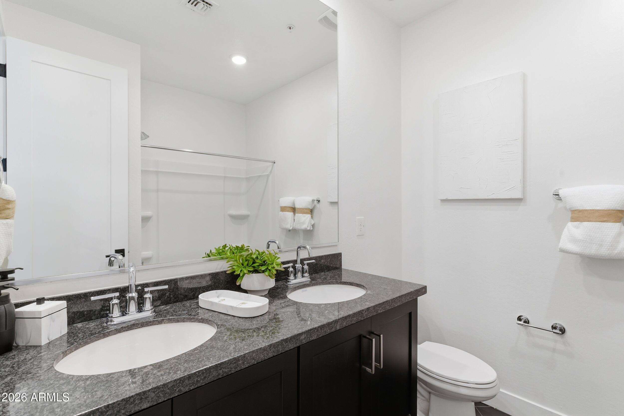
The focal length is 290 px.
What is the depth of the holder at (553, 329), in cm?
169.3
